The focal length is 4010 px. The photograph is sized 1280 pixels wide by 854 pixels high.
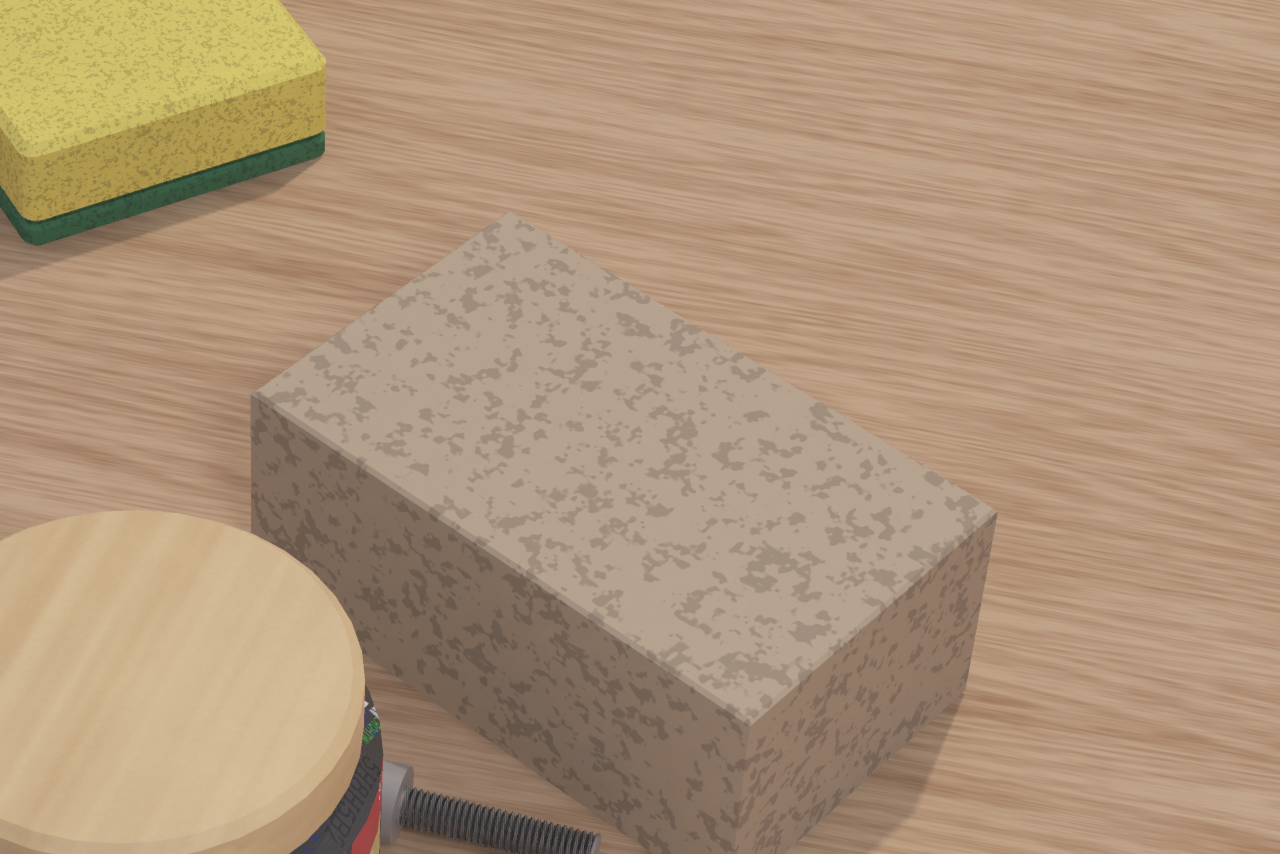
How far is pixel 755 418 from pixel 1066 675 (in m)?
0.086

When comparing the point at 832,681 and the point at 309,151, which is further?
the point at 309,151

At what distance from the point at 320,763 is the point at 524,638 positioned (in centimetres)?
10.9

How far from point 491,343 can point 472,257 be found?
25 mm

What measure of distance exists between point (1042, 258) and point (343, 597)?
7.69 inches

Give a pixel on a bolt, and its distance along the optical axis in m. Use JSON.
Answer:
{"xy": [471, 820], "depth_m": 0.751}

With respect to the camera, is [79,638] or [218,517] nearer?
[79,638]

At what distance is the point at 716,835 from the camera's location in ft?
2.437

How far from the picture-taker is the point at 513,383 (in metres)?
0.776

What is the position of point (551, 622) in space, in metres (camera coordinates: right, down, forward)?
(-0.016, 0.036, 0.743)

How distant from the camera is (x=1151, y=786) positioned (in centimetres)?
78.2

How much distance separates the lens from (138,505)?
2.686 ft

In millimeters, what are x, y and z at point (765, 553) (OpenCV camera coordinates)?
(23, 24, 748)

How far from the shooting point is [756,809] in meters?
0.740

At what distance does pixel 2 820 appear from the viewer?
0.634 metres

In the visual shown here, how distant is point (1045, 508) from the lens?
0.836 metres

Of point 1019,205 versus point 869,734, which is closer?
point 869,734

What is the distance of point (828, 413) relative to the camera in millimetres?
776
